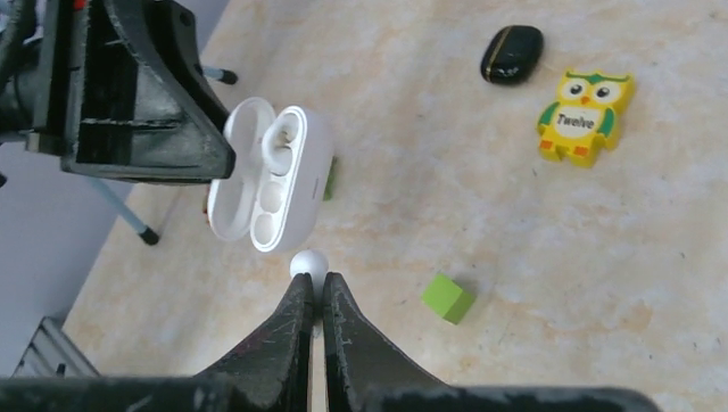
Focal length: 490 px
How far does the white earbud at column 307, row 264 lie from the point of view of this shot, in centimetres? 14.9cm
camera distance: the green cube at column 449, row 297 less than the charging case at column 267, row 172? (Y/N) N
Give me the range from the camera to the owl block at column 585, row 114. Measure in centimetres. 36.1cm
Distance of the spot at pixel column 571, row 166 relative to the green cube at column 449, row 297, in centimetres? 13.2cm
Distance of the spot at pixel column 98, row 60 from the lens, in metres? 0.228m
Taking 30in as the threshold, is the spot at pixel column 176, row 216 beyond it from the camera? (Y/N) N
